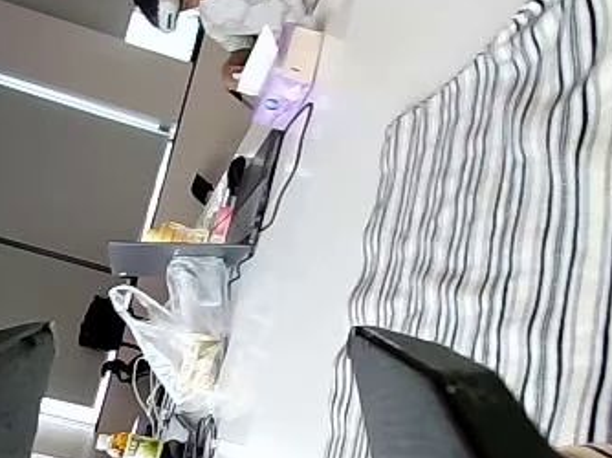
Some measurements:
[request] Can you estimate how far the laptop at pixel <165, 253> is from pixel <534, 451>?
1. 67 inches
2. 36 inches
[reply] 2
[request] From the camera's point of view, how much farther is the laptop at pixel <165, 253> than pixel <534, 451>?
1. 74 inches
2. 338 inches
3. 35 inches
4. 158 inches
[reply] 3
[request] Give an estimate of the distance between pixel <603, 28> and pixel <202, 253>.
1. 20 inches
2. 10 inches
3. 14 inches
4. 30 inches
[reply] 4
